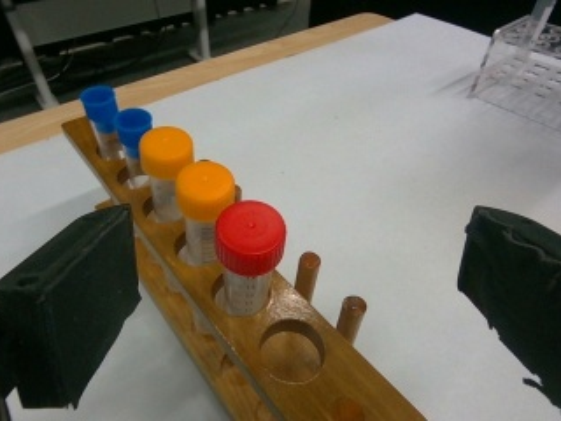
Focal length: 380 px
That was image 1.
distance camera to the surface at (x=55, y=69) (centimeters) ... 173
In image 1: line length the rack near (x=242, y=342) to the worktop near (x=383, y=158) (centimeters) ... 27
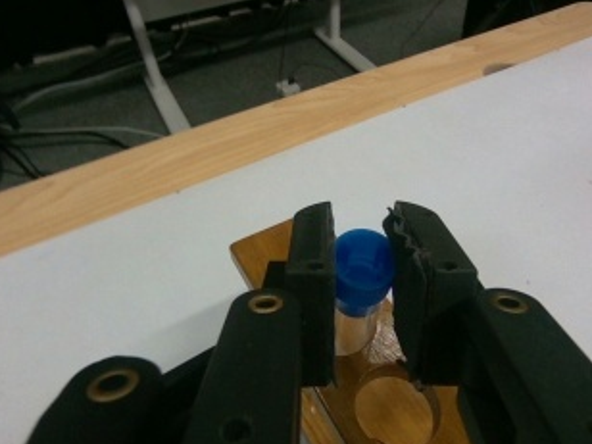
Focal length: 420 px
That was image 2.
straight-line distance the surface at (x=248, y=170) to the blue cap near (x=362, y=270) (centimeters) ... 24
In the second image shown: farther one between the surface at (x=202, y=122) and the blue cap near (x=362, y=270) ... surface at (x=202, y=122)
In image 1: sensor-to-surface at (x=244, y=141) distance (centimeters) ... 37
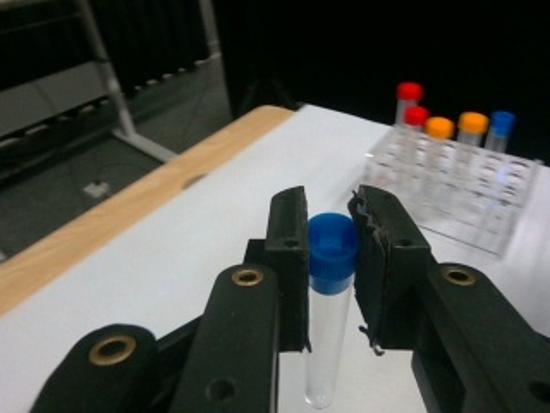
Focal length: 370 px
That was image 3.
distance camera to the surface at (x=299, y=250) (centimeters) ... 7
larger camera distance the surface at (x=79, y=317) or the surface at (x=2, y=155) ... surface at (x=2, y=155)
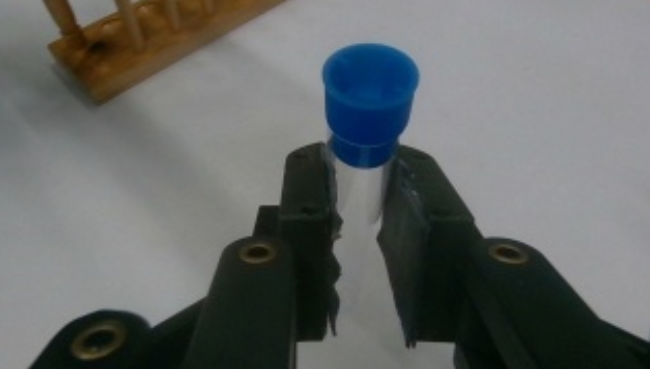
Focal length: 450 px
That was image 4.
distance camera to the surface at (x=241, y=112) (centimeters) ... 29
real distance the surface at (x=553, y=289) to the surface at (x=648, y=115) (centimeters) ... 29
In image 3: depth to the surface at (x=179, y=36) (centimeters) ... 238
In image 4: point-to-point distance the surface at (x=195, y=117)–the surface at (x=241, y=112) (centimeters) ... 3
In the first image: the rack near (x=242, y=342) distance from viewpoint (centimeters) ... 13
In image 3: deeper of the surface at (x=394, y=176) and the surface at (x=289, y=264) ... surface at (x=394, y=176)
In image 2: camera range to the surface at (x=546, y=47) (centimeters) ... 45
